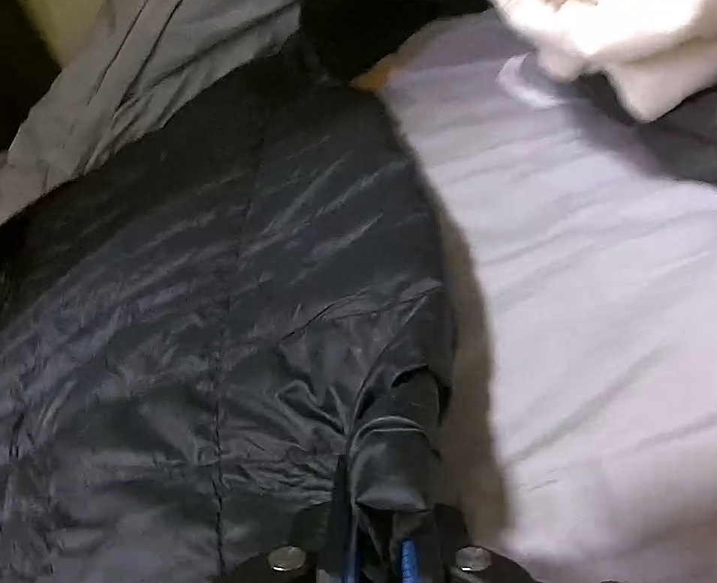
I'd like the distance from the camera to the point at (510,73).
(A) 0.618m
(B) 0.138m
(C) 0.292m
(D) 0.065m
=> C
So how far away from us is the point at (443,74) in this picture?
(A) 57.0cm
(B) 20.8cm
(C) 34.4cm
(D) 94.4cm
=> C
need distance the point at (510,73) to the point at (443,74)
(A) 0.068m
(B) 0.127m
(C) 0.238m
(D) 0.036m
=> A
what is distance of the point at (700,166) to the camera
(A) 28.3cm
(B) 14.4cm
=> B
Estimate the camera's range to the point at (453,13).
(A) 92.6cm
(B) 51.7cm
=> B
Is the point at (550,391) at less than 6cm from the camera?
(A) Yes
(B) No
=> B
